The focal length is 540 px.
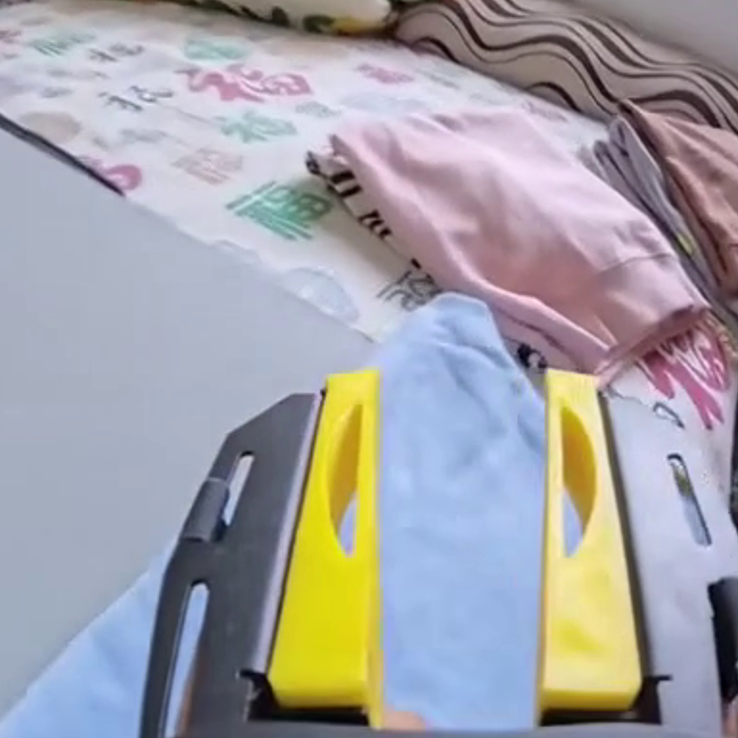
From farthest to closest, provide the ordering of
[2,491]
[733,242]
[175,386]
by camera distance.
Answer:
[733,242]
[175,386]
[2,491]

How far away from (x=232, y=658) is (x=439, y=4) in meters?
1.636

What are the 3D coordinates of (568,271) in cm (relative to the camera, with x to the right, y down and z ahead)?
(20.5, -10.2, 52.6)

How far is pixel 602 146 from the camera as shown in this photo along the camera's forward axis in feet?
2.561

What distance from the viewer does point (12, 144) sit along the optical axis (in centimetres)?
62.1

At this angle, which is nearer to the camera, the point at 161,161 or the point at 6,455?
the point at 6,455

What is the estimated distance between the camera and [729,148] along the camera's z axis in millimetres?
785

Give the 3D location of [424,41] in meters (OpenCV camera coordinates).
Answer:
(0.128, -0.919, 1.344)

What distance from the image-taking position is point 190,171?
0.635 metres

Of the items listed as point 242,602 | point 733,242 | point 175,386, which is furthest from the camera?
point 733,242

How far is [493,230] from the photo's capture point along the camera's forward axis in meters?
0.545

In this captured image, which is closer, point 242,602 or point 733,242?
point 242,602

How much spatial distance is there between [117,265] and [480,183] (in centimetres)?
38.7

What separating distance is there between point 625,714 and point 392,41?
5.411 ft

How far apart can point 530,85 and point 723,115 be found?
20.58 inches

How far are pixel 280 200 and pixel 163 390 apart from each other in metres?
0.317

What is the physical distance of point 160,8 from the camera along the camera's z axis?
1300 mm

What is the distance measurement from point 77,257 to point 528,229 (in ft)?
1.488

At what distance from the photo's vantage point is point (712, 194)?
26.96 inches

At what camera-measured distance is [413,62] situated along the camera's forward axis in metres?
1.236

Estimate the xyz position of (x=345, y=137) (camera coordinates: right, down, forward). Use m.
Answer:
(-0.034, -0.278, 0.618)

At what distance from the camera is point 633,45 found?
1.186 metres

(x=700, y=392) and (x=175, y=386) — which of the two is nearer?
(x=175, y=386)
